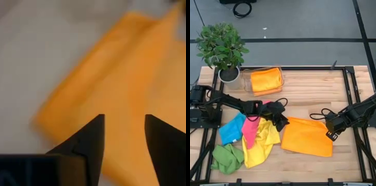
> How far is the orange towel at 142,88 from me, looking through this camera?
From where the picture was taken, the orange towel at 142,88 is about 9.2 inches away.
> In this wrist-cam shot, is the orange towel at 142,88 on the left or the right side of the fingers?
Horizontally, the orange towel at 142,88 is offset from the gripper to the right.
